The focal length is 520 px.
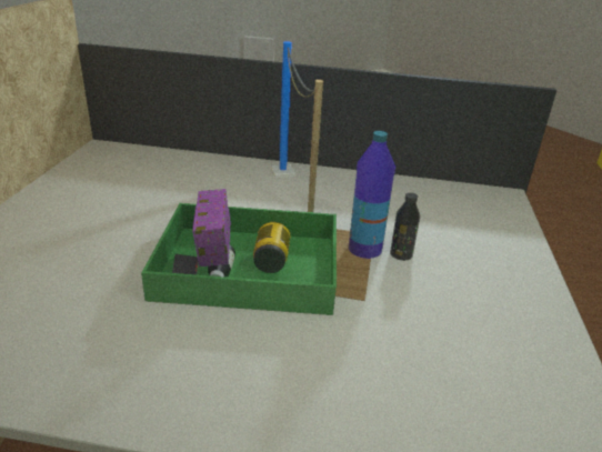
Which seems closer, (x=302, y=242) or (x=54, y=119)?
(x=302, y=242)

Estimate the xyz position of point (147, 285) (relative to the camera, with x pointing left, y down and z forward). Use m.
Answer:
(0.319, 0.124, 1.085)

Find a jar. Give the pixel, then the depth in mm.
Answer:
[271,248], 1164 mm

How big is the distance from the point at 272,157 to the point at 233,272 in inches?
25.71

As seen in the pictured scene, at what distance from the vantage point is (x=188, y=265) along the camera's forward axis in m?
1.190

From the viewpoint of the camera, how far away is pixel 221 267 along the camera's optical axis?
1.147 metres

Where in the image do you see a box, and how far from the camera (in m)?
[212,228], 1.090 m

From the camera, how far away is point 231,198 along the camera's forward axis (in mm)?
1520

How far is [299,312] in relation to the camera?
1098mm

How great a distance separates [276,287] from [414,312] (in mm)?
308

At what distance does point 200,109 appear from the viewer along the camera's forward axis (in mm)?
1713

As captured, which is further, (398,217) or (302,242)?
(302,242)

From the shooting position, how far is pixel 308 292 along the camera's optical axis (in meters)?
1.069

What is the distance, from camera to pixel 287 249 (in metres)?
1.201

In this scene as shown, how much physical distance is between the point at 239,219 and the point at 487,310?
63.1 cm

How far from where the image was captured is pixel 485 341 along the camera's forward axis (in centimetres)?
105.5

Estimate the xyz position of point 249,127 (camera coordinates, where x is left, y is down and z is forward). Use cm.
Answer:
(17.1, -32.7, 171.6)

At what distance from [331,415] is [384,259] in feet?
1.626

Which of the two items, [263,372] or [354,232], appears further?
[354,232]

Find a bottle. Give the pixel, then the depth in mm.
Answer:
(371, 199), 1198 mm
